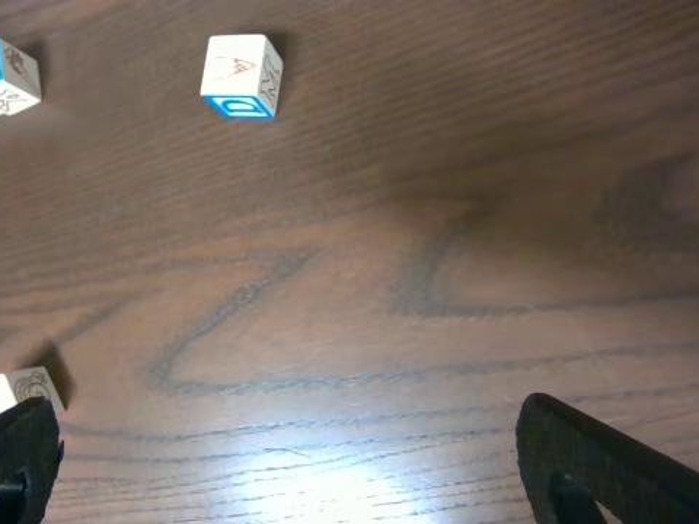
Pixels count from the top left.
up/down move to align with the white block located at (242, 79) (tool frame): 56 mm up
gripper aim correction toward the blue-edged block located at (245, 108): 19 mm left and 42 mm up
sideways alignment to the white block located at (242, 79): 19 mm left
forward TCP travel left to the blue-edged block located at (245, 108): 176 mm
